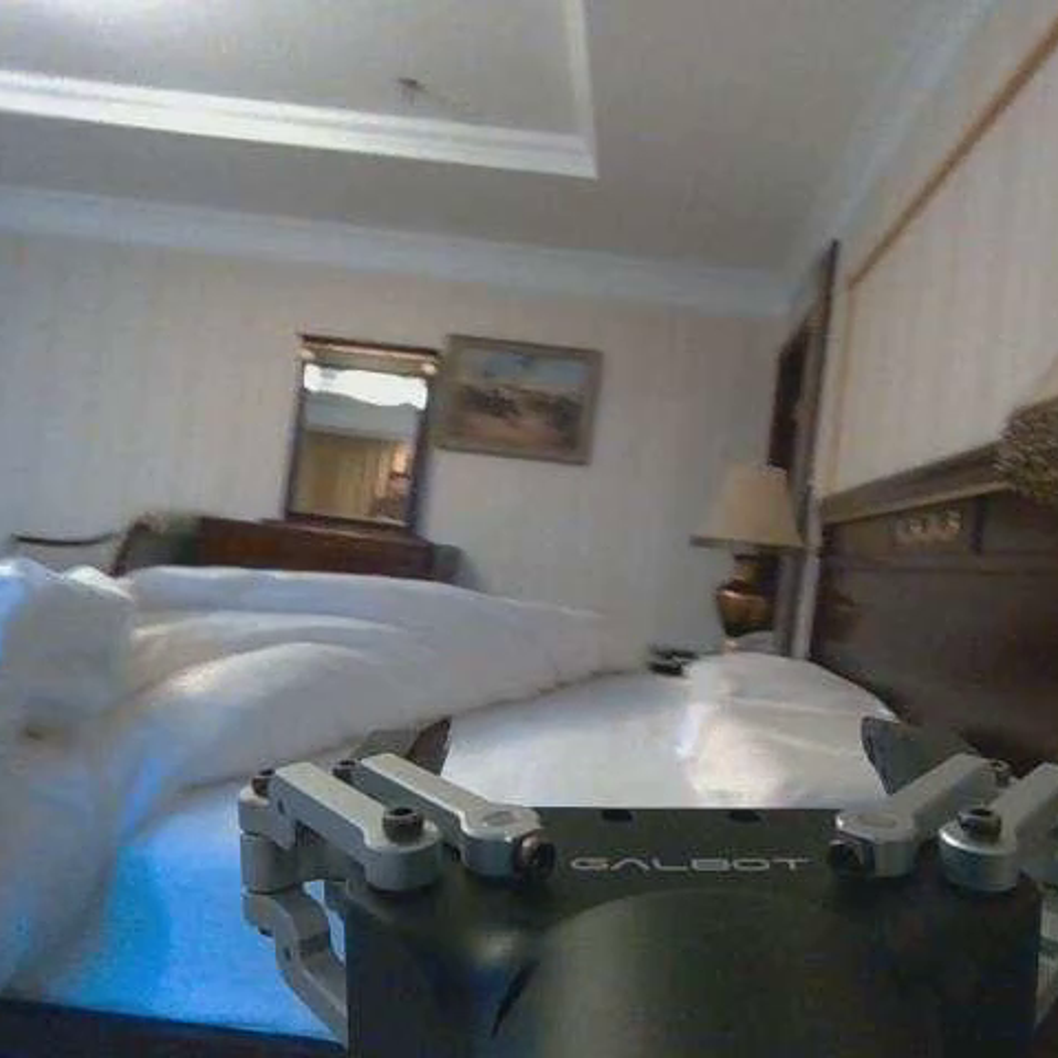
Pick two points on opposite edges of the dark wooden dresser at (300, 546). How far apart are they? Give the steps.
Physical size ≈ 109.9 cm
Edges: (196, 540), (432, 555)
Apparent size = √((432 − 196)² + (555 − 540)²) = 236 px
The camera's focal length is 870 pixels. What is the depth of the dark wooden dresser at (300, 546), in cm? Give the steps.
Depth = focal length × physical size / apparent size = 870 × 109.9 / 236 = 405.1 cm
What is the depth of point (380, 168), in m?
3.703
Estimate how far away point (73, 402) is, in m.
4.469
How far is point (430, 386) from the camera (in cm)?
444.8
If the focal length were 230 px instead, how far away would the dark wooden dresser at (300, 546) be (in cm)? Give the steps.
Depth = focal length × physical size / apparent size = 230 × 109.9 / 236 = 107.1 cm
